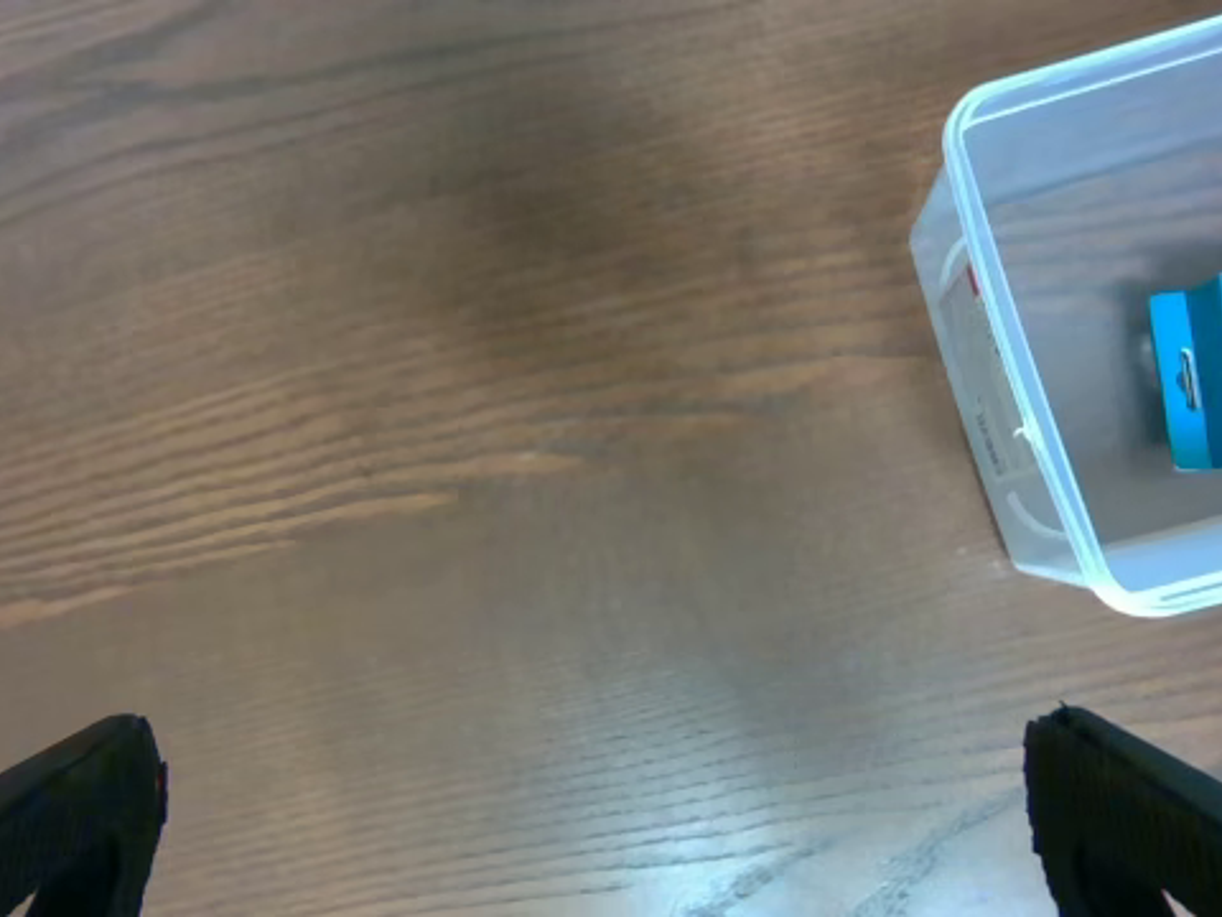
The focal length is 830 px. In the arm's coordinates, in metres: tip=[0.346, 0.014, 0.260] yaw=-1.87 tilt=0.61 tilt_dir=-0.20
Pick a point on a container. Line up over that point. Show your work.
Container: at (1213, 151)
Spot straight below the gripper: (664, 631)
Offset right in the image ≈ 0.248 m
Offset up in the image ≈ 0.217 m
Image right, in the arm's axes = (cos(yaw), sin(yaw)) = (cos(-1.87), sin(-1.87)) = (-0.295, -0.956)
Image up, in the arm's axes = (-sin(yaw), cos(yaw)) = (0.956, -0.295)
Move = offset right · image right + offset up · image up = 0.248 · (-0.295, -0.956) + 0.217 · (0.956, -0.295) = (0.134, -0.301) m
Target = tip + move = (0.346, 0.014) + (0.134, -0.301) = (0.480, -0.287) m
Distance to move = √(0.134² + (-0.301)²) = 0.329 m
Lined up already (within 0.02 m)? 0.329 ≥ 0.02, so no
